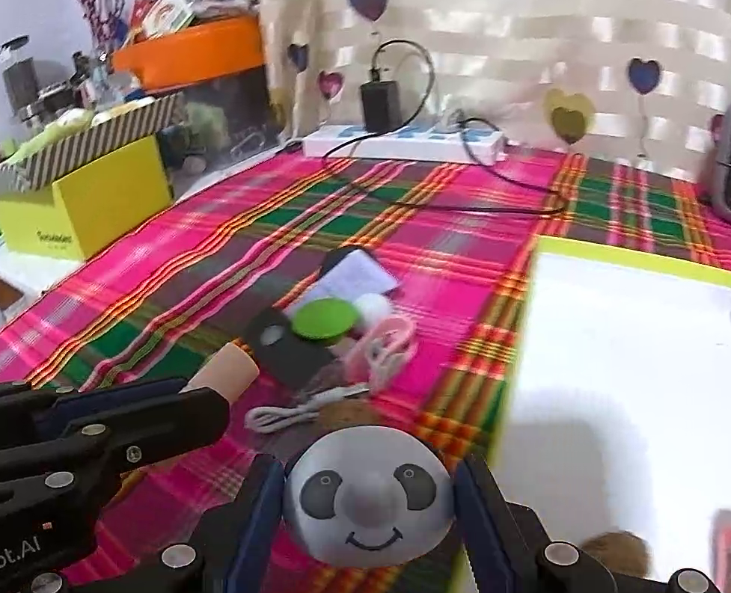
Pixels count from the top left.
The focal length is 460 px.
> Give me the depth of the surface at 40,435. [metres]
Approximately 0.113 metres.
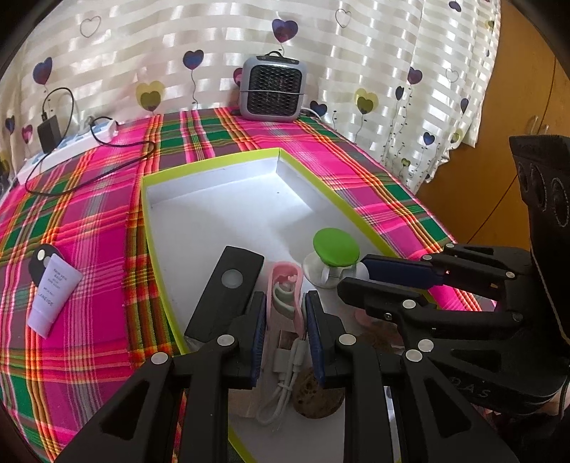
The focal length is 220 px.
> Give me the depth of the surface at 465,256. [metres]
Approximately 0.114 metres.
